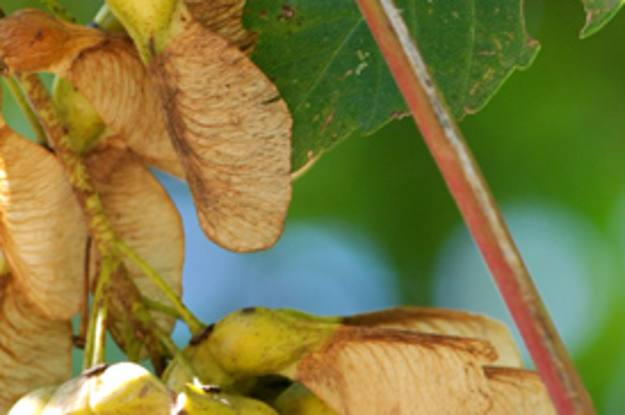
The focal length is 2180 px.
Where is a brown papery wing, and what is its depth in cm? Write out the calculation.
Pixel: (226, 137)
Opposite edges: (188, 19), (263, 247)
Apparent size = √((263 - 188)² + (247 - 19)²) = 240 px
Actual size ≈ 2.4 cm
Depth = focal length · actual size / apparent size = 2180 · 2.4 / 240 = 21.8 cm
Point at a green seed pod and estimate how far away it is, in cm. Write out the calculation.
Pixel: (261, 340)
Opposite edges: (188, 352), (338, 327)
Apparent size = √((338 - 188)² + (352 - 327)²) = 152 px
Actual size ≈ 1.6 cm
Depth = focal length · actual size / apparent size = 2180 · 1.6 / 152 = 22.9 cm
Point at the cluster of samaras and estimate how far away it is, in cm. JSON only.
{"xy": [249, 384], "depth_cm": 23.0}
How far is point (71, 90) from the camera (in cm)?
23.7
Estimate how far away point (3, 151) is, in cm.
23.4
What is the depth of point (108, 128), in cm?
23.9
